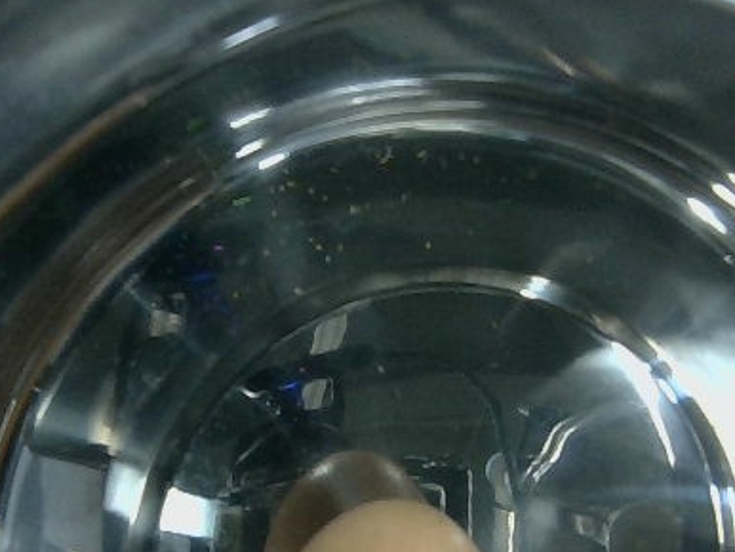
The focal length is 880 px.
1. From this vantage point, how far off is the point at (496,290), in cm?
approximately 20.3 cm
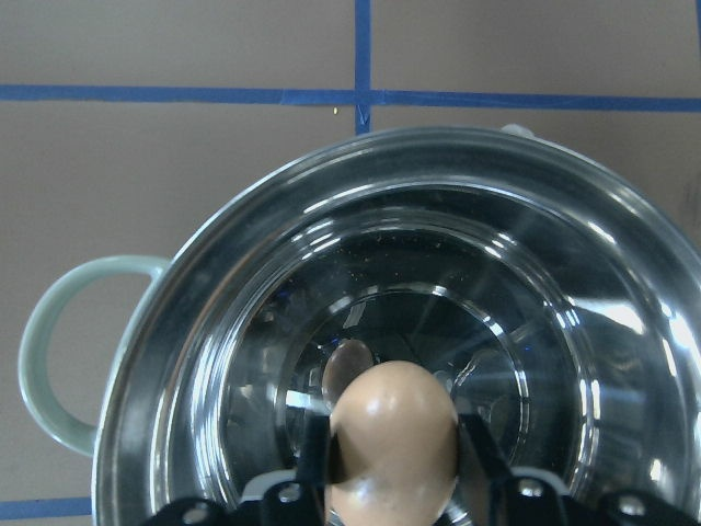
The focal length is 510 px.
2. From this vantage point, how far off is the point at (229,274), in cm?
approximately 18.8 cm
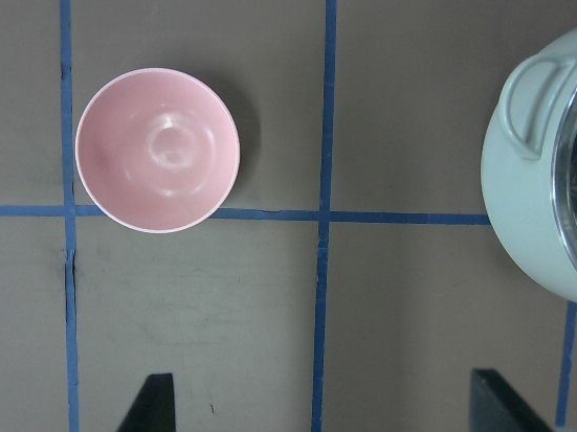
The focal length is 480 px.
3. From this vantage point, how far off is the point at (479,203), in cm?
approximately 45.1 cm
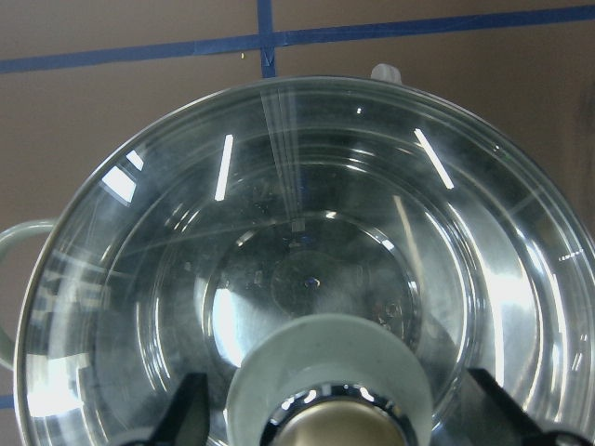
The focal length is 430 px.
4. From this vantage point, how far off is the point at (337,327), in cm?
approximately 14.3 cm
